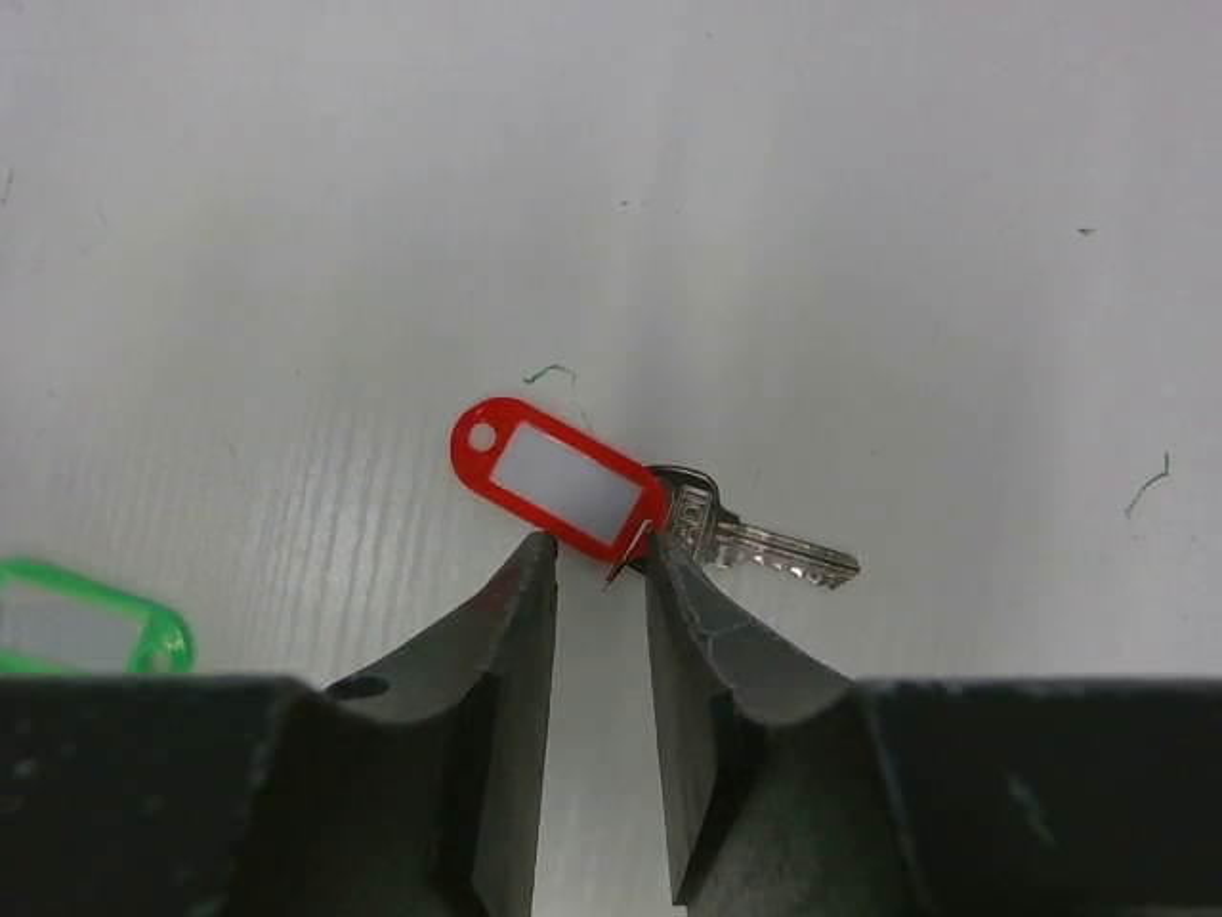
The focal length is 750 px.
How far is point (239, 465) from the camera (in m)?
0.16
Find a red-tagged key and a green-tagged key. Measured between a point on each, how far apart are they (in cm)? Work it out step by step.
Red-tagged key: pixel (520, 457), depth: about 15.9 cm
Green-tagged key: pixel (65, 621), depth: about 15.4 cm
Gap in the image plane: about 10.1 cm
Depth gap = 15.9 - 15.4 = 0.5 cm
Straight-line distance = sqrt(gap in the image plane^2 + depth gap^2) = sqrt(10.1^2 + 0.5^2) = 10.1 cm
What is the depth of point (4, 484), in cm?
15.5
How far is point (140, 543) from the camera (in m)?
0.15
